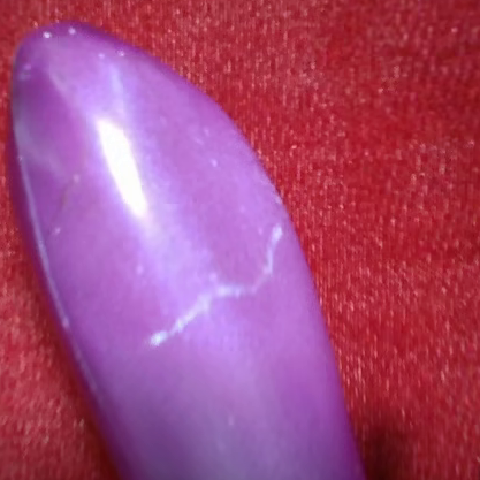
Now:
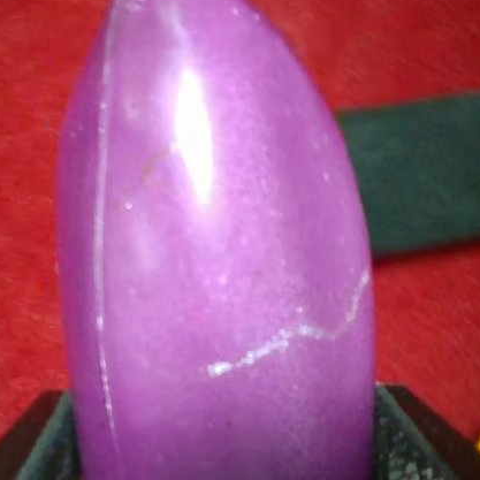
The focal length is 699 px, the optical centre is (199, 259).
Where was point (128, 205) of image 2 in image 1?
moved
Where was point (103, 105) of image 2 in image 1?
moved
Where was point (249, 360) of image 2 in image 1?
moved
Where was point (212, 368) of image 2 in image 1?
moved
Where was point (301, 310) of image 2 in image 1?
moved
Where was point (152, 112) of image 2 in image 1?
moved
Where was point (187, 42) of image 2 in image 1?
moved
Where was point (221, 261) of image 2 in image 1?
moved
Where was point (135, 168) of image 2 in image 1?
moved
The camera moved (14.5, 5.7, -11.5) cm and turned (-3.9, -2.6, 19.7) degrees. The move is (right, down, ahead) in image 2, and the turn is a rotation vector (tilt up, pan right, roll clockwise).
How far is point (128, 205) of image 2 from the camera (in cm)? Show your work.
Same point in image 1: it moved, so can't triangulate
Depth ≈ 9.3 cm
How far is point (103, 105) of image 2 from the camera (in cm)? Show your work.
Same point in image 1: it moved, so can't triangulate
Depth ≈ 9.4 cm
